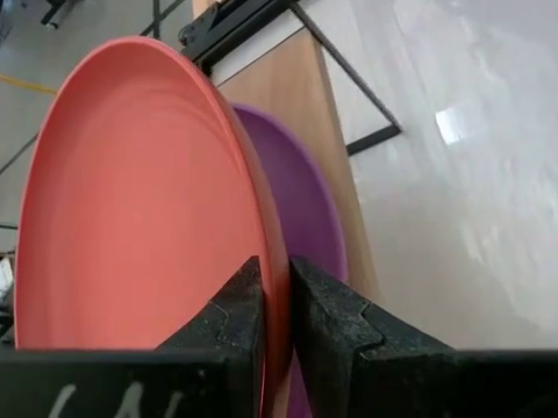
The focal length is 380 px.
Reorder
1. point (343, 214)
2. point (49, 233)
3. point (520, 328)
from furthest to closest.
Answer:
point (520, 328) → point (49, 233) → point (343, 214)

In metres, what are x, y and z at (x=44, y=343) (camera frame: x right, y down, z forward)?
(-0.130, 0.075, 0.196)

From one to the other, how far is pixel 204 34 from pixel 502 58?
1.149ft

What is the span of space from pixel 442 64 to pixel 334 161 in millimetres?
198

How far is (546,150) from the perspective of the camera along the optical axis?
257 millimetres

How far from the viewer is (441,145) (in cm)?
29.7

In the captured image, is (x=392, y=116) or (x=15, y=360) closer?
(x=15, y=360)

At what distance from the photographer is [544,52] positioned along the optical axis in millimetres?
271

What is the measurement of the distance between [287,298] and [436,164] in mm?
240

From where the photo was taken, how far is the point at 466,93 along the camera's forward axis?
0.965ft

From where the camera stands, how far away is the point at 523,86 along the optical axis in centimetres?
27.4

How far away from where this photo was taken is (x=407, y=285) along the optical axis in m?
0.286

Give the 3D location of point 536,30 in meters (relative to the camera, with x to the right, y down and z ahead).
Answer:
(0.179, -0.124, 0.278)

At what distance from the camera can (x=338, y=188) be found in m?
0.169

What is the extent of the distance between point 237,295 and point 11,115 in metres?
4.669

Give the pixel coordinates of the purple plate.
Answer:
[310,209]

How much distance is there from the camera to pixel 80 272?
8.02 inches

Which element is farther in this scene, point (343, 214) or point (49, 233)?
point (49, 233)
